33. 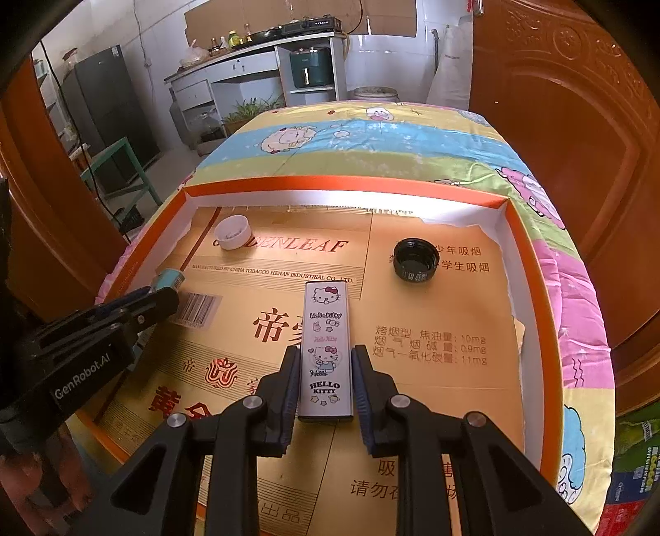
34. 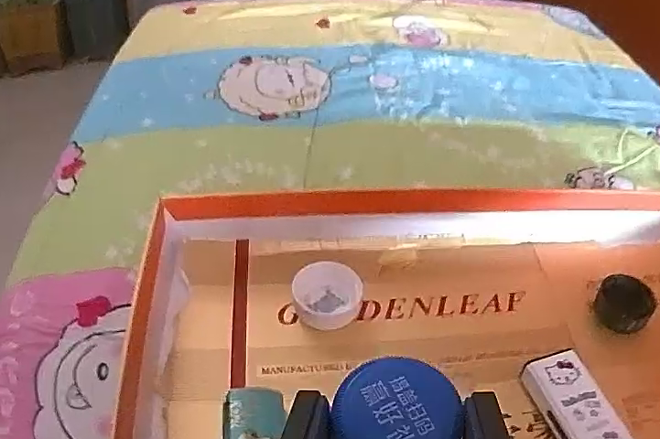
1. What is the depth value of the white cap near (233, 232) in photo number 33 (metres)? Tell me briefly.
0.191 metres from the camera.
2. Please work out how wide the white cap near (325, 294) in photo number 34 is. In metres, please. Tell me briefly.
0.031 metres
